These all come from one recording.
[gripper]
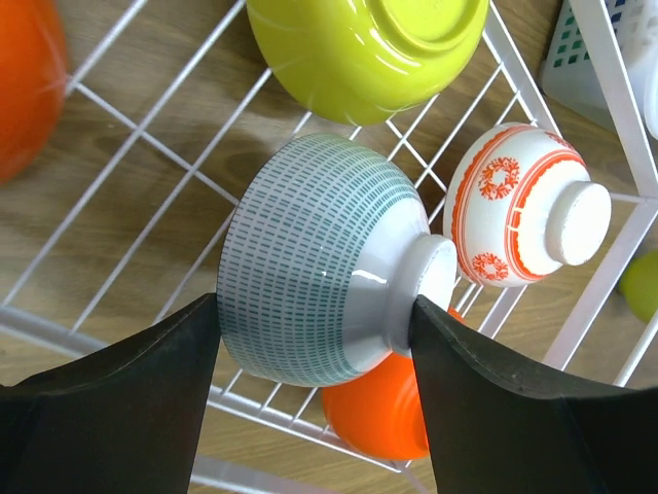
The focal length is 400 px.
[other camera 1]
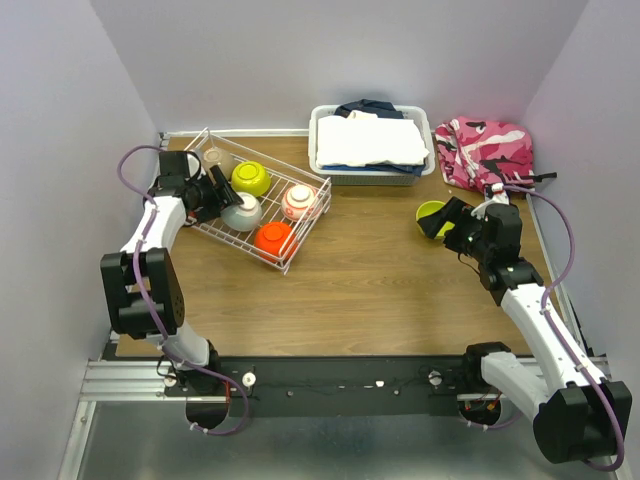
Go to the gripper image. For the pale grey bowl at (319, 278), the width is 3 in.
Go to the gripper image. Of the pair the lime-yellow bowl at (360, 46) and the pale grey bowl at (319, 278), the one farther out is the lime-yellow bowl.
